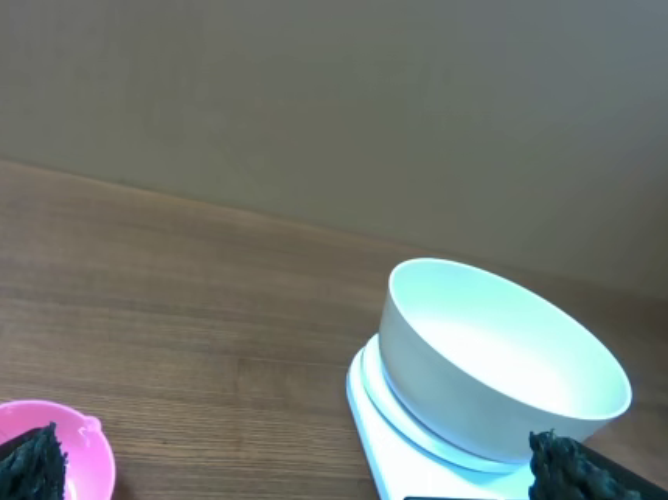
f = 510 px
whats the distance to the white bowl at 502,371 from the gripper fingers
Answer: 34.3 cm.
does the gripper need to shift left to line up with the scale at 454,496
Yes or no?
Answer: No.
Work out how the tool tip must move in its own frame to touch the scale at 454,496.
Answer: Right by 8.8 cm, down by 17.7 cm, forward by 14.4 cm.
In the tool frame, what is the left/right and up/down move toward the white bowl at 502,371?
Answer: Right by 15.4 cm, down by 16.8 cm.
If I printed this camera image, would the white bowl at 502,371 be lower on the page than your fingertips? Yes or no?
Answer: No.
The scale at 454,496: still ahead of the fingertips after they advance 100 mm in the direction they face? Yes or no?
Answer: Yes.
